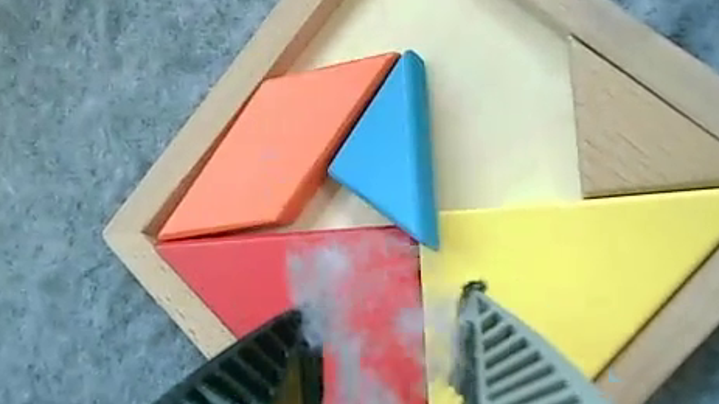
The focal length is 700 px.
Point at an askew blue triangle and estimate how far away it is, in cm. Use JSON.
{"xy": [392, 154], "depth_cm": 15.2}
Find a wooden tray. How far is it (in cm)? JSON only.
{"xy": [267, 66], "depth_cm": 17.1}
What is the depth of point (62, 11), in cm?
20.6
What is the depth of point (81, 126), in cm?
19.9
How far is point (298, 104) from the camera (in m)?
0.17
